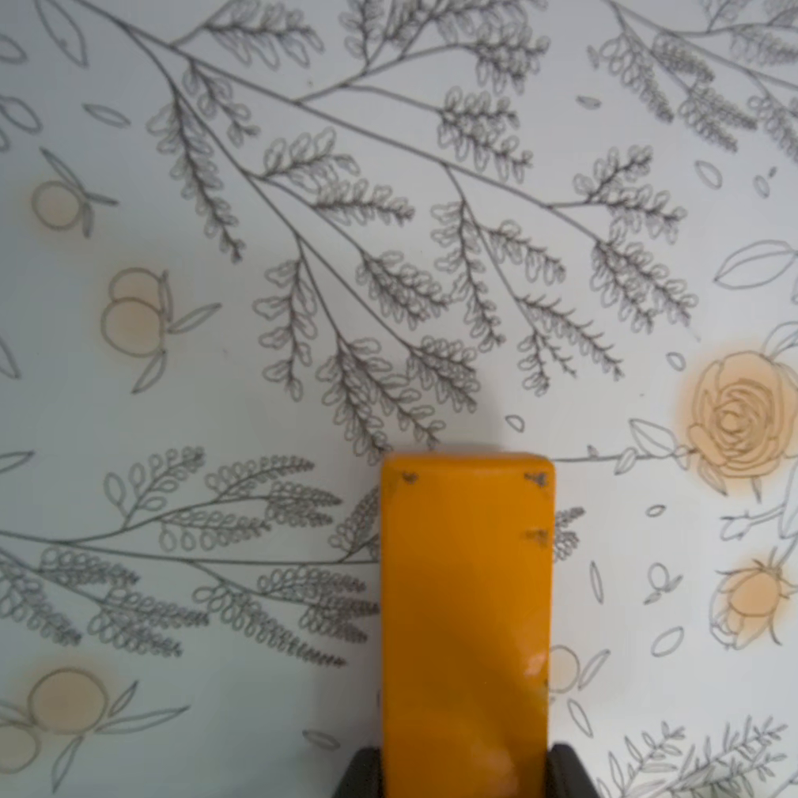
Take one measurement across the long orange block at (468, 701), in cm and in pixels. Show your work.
Physical size ≈ 2.6 cm
Opposite edges: (383, 701), (546, 701)
Apparent size = 546 - 383 = 163 px
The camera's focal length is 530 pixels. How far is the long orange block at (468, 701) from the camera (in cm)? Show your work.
Depth = focal length · physical size / apparent size = 530 · 2.6 / 163 = 8.5 cm
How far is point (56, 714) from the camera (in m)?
0.090
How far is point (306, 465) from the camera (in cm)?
9.7
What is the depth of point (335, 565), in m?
0.099
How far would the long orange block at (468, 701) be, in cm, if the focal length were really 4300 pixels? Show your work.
Depth = focal length · physical size / apparent size = 4300 · 2.6 / 163 = 68.6 cm
